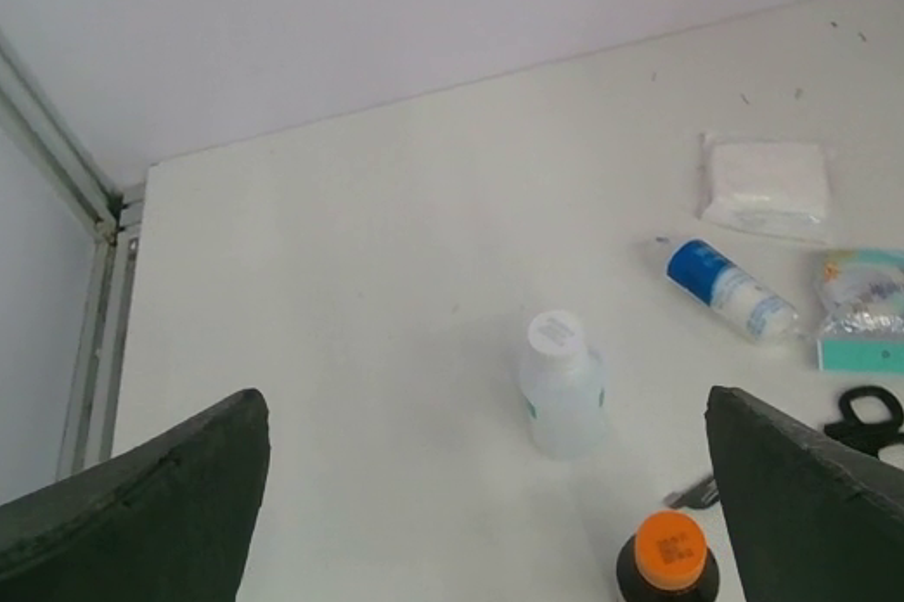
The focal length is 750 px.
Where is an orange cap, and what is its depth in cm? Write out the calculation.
Location: (667, 538)
Edge pixels: (670, 511), (670, 590)
Apparent size = 590 - 511 = 79 px
Physical size: about 3.1 cm
Depth = focal length * physical size / apparent size = 750 * 3.1 / 79 = 29.4 cm
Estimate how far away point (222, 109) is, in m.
0.64
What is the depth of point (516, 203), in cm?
56.9
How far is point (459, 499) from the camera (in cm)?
42.9
